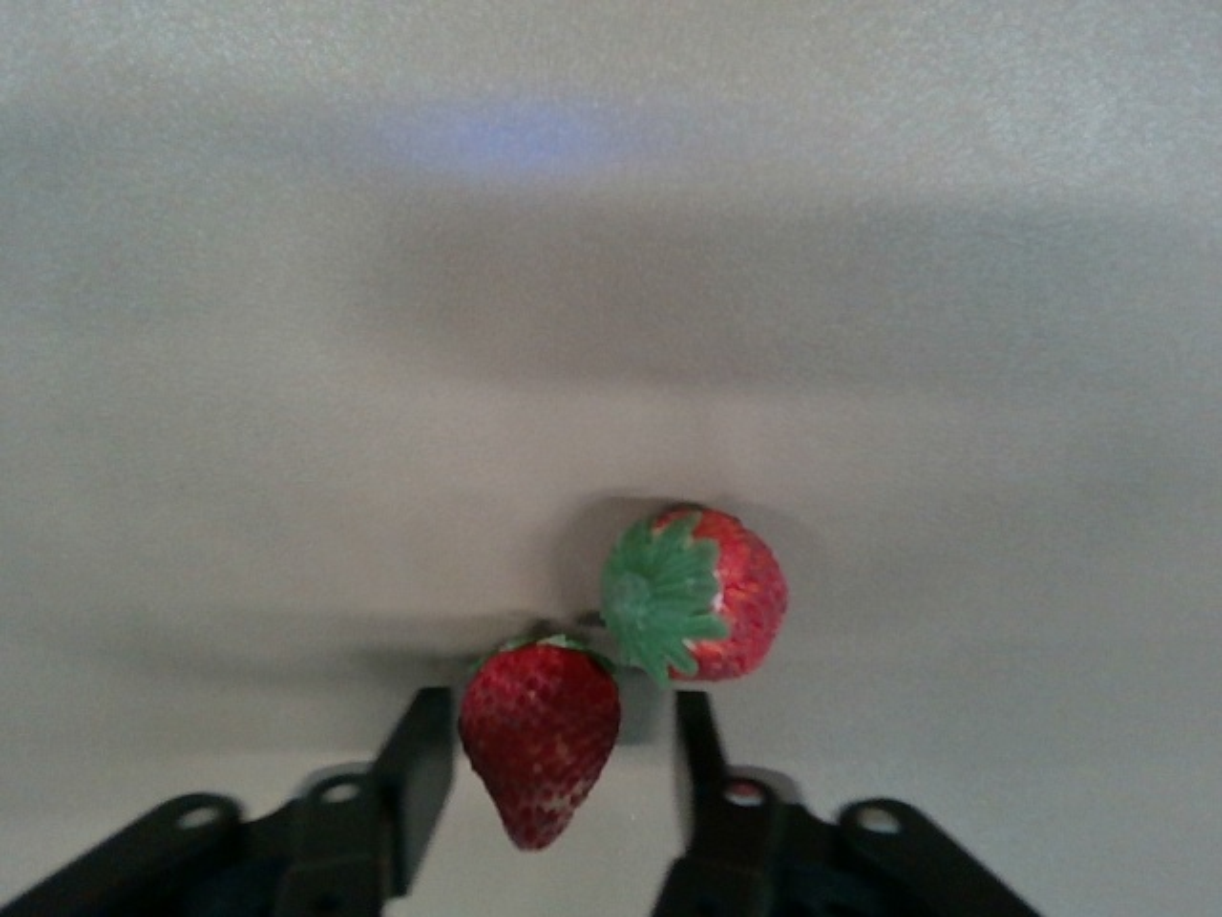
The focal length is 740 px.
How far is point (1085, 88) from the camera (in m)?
0.121
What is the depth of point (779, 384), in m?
0.136
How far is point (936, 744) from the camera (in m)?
0.172
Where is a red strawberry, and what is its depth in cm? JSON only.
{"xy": [541, 705], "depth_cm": 13.5}
